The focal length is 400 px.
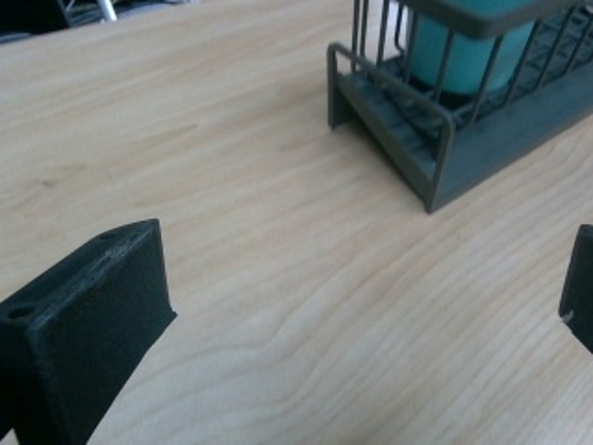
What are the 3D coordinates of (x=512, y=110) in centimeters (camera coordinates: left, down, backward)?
(-13.4, -7.0, -24.0)

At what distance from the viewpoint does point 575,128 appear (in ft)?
0.849

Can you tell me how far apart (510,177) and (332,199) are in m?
0.109

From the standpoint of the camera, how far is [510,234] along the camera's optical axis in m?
0.204

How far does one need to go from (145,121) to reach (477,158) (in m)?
0.215

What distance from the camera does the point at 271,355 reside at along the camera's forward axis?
17.0 cm

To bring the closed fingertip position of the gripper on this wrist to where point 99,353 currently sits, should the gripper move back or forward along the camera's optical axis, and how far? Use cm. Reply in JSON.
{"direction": "back", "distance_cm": 4.6}

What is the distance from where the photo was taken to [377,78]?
21.7 centimetres

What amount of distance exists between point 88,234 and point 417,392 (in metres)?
0.179

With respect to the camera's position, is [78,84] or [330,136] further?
[78,84]

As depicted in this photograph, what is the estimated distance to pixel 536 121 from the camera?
239mm

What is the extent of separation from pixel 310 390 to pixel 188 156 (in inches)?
6.34

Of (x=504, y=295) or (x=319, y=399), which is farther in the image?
(x=504, y=295)

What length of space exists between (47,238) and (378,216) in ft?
0.572

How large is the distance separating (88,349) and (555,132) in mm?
283

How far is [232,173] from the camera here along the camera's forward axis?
9.59 inches

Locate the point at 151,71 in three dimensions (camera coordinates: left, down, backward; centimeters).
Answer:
(11.4, -11.9, -32.4)

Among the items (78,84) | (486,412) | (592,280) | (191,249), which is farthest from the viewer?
(78,84)

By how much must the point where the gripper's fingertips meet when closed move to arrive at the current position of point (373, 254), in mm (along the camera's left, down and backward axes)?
(-21, 9, -88)

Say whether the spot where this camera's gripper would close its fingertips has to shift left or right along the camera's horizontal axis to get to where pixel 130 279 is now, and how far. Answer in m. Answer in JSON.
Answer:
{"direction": "left", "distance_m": 0.048}

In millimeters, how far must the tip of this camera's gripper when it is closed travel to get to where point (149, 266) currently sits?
57

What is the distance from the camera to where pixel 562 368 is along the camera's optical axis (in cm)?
15.9

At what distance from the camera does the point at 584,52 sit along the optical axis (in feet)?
0.899

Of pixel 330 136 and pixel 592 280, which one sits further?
pixel 330 136

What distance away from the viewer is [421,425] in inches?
5.88

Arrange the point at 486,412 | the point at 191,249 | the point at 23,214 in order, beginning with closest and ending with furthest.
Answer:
the point at 486,412 < the point at 191,249 < the point at 23,214

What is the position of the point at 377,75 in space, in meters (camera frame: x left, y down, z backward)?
(-0.044, -0.080, -0.215)
